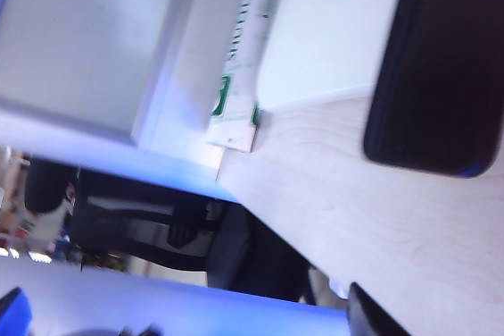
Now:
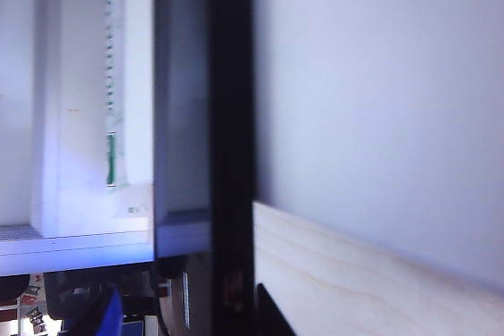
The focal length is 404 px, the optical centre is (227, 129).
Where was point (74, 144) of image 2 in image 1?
[182, 79]
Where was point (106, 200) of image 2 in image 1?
[193, 134]
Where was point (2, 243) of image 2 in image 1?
[106, 142]
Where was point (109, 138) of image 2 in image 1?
[224, 78]
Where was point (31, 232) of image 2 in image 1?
[127, 140]
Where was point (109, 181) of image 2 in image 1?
[216, 113]
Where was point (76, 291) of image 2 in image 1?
[99, 225]
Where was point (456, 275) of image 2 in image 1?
out of view
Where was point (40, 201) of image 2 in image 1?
[144, 118]
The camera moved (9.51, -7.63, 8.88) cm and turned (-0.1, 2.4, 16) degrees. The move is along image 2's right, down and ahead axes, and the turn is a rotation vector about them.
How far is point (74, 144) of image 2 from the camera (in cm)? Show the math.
In image 1: (182, 79)
Lens distortion: small
Without the rotation = (182, 79) rotated by (0.1, -2.4, -16) degrees = (153, 95)
Parallax in x = 153 − 74 = 79 px
Pixels from centre = 153 − 227 = -74 px
Depth = (focal length × move right − pixels from centre × move ahead) ÷ parallax = (404 × 9.51 − (-74) × 8.88) ÷ 79 = (3842.04 − (-657.12)) ÷ 79 = 4499.16 ÷ 79 = 57.0 cm
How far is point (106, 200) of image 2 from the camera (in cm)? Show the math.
In image 1: (193, 134)
Lens distortion: small
Without the rotation = (193, 134) rotated by (0.1, -2.4, -16) degrees = (179, 145)
Parallax in x = 179 − 106 = 73 px
Pixels from centre = 179 − 227 = -48 px
Depth = (focal length × move right − pixels from centre × move ahead) ÷ parallax = (404 × 9.51 − (-48) × 8.88) ÷ 73 = (3842.04 − (-426.24)) ÷ 73 = 4268.28 ÷ 73 = 58.5 cm
